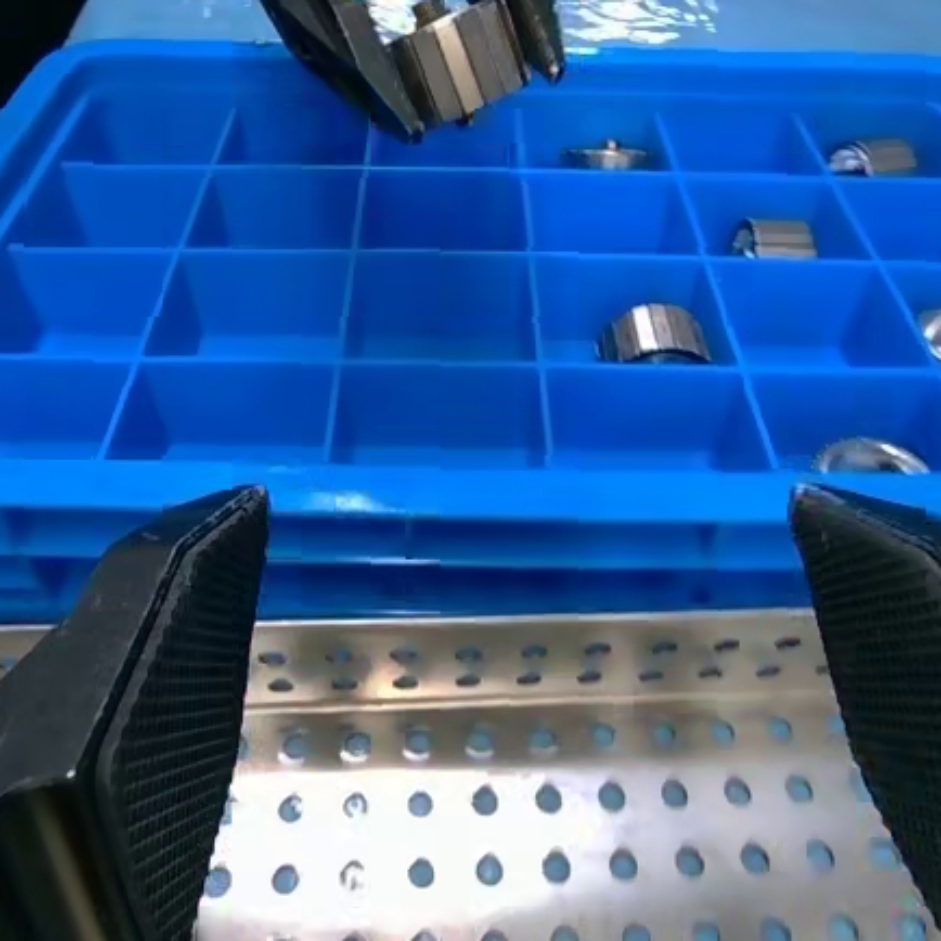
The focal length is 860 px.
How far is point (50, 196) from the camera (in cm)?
29.6
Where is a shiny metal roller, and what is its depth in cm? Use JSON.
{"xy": [649, 332], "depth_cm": 24.8}
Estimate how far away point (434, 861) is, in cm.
18.6
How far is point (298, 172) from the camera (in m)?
0.302
